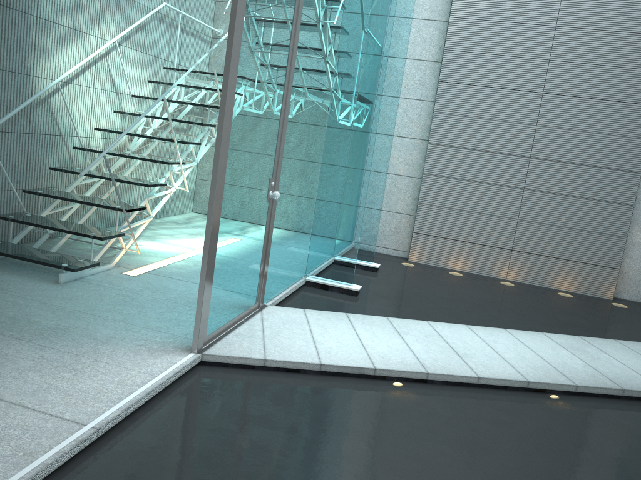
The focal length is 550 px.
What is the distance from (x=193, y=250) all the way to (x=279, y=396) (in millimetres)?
2446

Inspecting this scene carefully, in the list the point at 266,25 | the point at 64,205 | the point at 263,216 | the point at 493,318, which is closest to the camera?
the point at 266,25

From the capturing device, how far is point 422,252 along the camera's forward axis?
5760mm

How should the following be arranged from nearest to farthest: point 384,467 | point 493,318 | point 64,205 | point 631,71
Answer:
point 384,467 → point 493,318 → point 64,205 → point 631,71

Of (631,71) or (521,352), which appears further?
(631,71)

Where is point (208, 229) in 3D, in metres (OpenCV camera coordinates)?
(-0.50, 0.04, 2.49)

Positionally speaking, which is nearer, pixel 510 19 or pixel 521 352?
pixel 521 352

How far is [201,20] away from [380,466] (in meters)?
5.27

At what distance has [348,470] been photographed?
1.93 meters

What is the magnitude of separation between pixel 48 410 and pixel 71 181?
2.92 meters

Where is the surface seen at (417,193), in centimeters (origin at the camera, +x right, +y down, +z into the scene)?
(103, -29, 590)

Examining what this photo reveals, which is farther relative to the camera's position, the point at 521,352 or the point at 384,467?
the point at 521,352

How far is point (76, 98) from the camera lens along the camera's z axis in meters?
4.37

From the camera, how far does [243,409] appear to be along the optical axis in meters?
2.25

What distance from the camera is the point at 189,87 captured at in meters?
4.97

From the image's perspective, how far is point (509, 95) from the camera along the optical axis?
5.40 m

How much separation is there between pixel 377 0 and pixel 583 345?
8.95ft

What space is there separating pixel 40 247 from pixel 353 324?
7.81 feet

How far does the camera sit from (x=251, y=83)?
2663 millimetres

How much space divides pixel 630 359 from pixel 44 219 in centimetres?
389

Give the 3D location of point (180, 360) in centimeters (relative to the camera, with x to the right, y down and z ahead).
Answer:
(-62, 63, 247)

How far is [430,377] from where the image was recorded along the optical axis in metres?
2.75

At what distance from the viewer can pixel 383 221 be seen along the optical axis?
19.8ft
